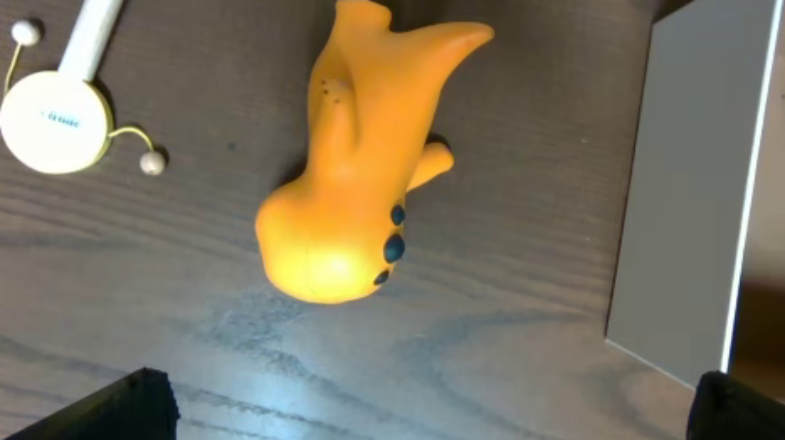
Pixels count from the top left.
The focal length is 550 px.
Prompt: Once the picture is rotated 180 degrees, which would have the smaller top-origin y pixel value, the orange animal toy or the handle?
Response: the orange animal toy

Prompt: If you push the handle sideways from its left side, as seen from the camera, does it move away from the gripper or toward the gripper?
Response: toward the gripper

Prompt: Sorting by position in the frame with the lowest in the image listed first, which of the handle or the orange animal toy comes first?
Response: the orange animal toy

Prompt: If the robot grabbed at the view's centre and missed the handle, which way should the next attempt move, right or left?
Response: left

